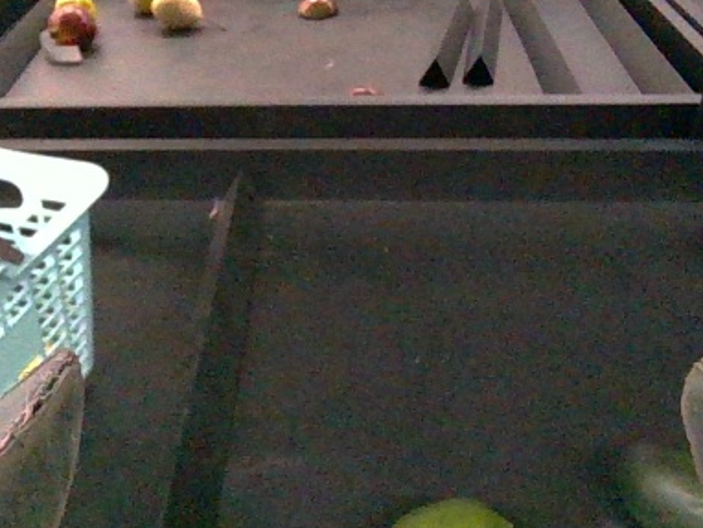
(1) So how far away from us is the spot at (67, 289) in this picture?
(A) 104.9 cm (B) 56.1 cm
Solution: (B)
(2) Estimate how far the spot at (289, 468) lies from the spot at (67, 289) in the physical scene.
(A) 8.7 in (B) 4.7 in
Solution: (A)
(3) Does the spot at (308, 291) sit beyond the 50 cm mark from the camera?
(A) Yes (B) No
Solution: (A)
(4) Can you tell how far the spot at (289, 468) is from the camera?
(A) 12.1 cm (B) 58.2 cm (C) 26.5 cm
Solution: (B)
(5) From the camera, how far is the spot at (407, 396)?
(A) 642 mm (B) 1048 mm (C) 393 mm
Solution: (A)
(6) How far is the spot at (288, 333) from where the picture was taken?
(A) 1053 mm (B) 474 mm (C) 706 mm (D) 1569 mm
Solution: (C)
